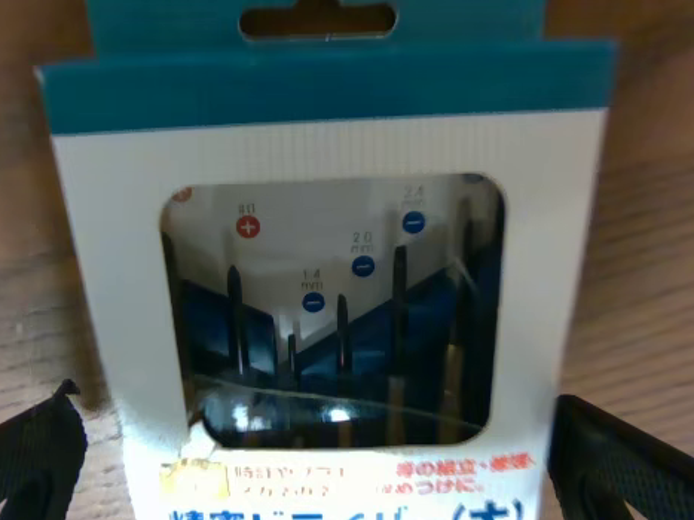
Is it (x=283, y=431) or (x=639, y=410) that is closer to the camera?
(x=283, y=431)

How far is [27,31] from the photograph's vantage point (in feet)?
0.249

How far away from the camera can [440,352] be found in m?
0.084

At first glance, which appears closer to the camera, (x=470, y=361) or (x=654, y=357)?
(x=470, y=361)

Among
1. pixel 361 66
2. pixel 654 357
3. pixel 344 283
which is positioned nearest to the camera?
pixel 361 66

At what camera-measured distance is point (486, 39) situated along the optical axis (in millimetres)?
81

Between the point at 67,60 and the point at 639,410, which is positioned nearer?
the point at 67,60

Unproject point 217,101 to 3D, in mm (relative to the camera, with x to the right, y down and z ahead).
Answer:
(-17, -21, 62)

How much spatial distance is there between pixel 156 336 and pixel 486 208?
5.4 cm

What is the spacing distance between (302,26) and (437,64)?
29mm

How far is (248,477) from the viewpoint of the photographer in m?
0.081

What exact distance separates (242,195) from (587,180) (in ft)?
0.167

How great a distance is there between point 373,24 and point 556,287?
0.052 metres

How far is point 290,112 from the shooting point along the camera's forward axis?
0.063 m

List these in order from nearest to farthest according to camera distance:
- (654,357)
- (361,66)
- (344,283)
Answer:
(361,66) < (344,283) < (654,357)

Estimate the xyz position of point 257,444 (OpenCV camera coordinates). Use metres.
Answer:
(-0.015, 0.031, 0.081)

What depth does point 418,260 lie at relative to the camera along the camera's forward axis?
8.3cm

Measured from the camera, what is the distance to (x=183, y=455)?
80 mm

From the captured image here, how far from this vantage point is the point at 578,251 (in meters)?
0.073

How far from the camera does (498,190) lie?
70mm

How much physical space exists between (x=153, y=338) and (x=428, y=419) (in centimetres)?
4.7

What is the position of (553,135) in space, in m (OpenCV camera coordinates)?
(0.028, -0.017, 0.067)
